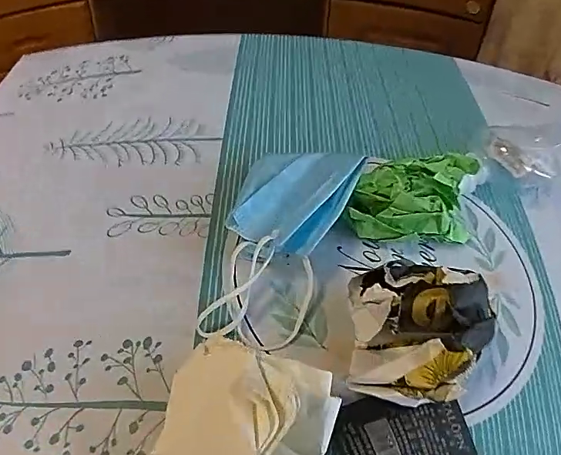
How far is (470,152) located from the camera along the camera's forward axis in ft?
1.230

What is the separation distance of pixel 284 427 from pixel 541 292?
220mm

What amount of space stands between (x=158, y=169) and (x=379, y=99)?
20.6 centimetres

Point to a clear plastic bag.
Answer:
(522, 152)

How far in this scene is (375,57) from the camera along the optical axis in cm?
47.1

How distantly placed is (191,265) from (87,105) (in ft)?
0.708

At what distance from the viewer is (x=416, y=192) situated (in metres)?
0.281

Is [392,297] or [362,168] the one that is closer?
[392,297]

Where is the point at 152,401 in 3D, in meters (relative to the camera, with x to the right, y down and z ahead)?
(-0.064, 0.086, 0.220)

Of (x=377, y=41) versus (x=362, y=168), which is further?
(x=377, y=41)

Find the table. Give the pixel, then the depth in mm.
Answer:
[90, 190], 319 mm

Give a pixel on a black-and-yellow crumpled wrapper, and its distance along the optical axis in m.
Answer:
[421,329], 0.208 m

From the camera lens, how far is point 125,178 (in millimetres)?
328

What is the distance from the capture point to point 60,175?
33.0 cm

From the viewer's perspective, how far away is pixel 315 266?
28.2cm

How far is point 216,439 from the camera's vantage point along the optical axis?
15.0cm

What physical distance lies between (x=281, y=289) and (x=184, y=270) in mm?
59

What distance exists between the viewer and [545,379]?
0.241m

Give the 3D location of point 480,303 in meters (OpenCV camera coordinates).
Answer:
(0.094, 0.032, 0.206)

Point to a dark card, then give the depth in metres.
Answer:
(406, 454), 0.196 metres

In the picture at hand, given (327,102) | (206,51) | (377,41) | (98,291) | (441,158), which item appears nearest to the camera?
(98,291)

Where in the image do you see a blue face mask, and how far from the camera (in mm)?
(298,200), 272 mm

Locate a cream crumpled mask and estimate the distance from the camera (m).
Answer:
(239, 454), 0.146 m
